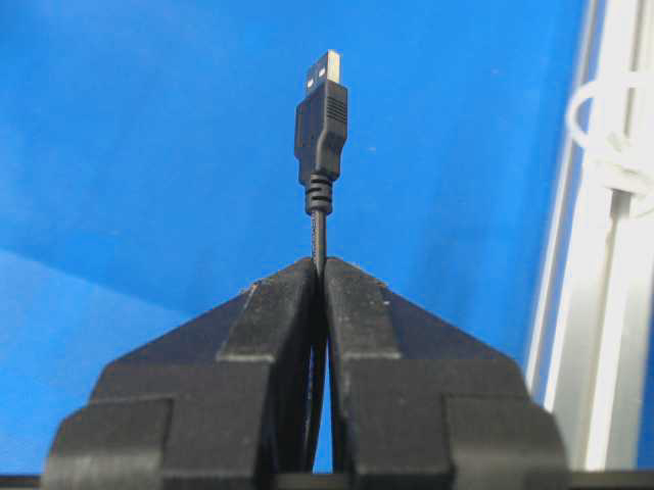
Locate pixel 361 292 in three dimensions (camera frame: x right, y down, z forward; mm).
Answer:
(7, 7, 121)

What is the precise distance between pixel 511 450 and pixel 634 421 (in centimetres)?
16.6

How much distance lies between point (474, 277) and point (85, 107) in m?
0.162

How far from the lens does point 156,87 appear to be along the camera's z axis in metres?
0.262

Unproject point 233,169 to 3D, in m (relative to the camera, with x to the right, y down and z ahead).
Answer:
(-0.033, -0.031, 0.246)

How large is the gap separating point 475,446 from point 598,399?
6.40 inches

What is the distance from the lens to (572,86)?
0.258 m

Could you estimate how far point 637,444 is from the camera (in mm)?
207

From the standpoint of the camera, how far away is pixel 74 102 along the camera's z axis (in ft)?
0.852

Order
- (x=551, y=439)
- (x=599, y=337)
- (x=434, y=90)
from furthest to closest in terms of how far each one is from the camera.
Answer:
(x=434, y=90)
(x=599, y=337)
(x=551, y=439)

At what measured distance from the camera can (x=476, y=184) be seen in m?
0.243

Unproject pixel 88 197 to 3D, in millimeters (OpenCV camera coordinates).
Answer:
(-86, -21, 243)

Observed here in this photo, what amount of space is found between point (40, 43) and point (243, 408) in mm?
250

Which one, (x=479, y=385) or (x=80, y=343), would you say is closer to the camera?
(x=479, y=385)

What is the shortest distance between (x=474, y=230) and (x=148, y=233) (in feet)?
0.381

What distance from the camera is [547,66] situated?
26.3cm

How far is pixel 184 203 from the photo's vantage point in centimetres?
24.1

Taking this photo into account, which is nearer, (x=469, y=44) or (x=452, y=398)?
(x=452, y=398)

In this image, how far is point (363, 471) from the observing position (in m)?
0.064

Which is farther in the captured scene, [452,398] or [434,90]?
[434,90]

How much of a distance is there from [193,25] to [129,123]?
0.170ft

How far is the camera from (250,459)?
6.4 cm

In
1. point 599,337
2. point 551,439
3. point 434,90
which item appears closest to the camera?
point 551,439
